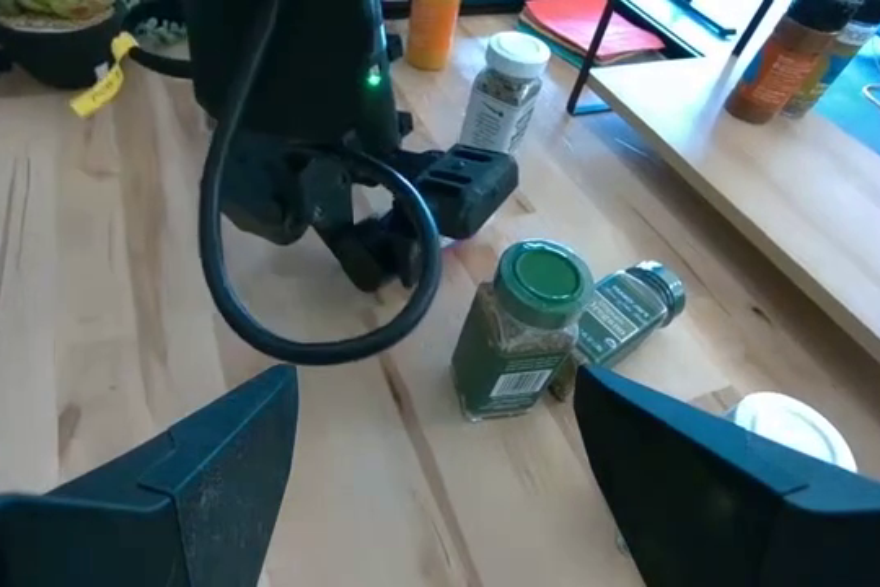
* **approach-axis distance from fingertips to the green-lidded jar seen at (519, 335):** 13 cm
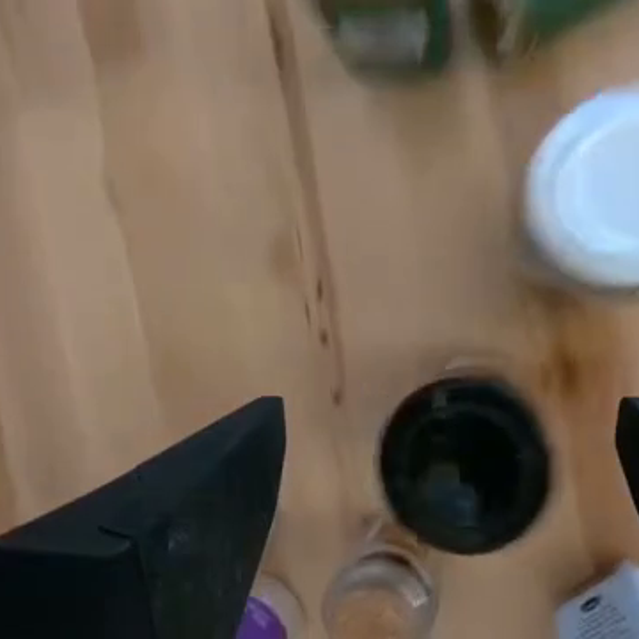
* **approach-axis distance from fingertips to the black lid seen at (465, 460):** 2 cm
